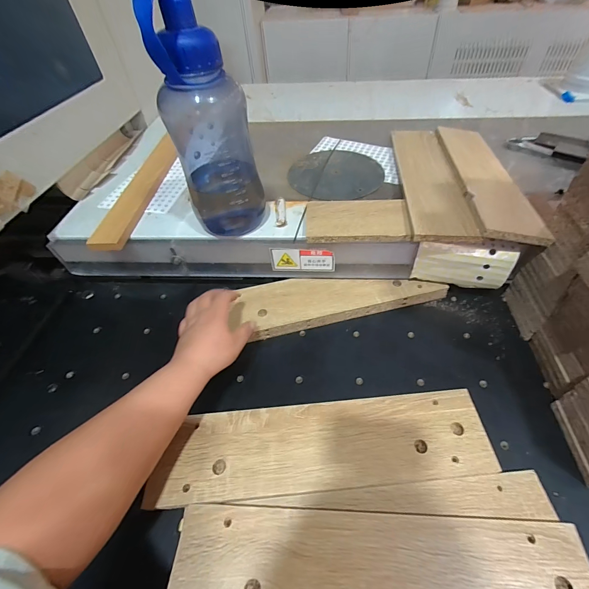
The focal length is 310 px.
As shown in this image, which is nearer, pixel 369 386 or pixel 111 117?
pixel 369 386

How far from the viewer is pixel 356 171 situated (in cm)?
57.2

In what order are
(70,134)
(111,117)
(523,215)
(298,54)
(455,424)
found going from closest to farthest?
(455,424) → (523,215) → (70,134) → (111,117) → (298,54)

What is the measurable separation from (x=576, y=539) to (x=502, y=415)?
0.124 meters

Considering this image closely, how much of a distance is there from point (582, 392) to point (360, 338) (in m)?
0.266

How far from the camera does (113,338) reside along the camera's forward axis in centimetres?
51.8

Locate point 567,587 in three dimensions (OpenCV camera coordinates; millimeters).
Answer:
(239, 255, 262)

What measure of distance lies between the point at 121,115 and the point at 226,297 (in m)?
0.560

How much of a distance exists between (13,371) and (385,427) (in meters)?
0.540

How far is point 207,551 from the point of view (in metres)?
0.307

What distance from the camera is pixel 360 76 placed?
1831 mm

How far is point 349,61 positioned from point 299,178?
68.81 inches

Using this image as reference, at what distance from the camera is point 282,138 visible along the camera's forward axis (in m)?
0.665

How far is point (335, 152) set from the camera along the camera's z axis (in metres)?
0.620

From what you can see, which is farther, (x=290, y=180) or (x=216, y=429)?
(x=290, y=180)

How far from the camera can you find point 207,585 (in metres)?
0.292

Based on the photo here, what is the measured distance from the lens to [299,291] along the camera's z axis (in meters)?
0.504

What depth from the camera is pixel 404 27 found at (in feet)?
5.413

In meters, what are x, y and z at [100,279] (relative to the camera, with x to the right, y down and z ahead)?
(-0.363, -0.030, 0.605)

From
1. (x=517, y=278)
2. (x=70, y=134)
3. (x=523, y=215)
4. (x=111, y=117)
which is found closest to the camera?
(x=523, y=215)

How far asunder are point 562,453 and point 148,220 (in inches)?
25.97

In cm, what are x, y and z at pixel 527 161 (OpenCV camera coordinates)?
(44.5, -25.5, 54.9)

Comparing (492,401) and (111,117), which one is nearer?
(492,401)
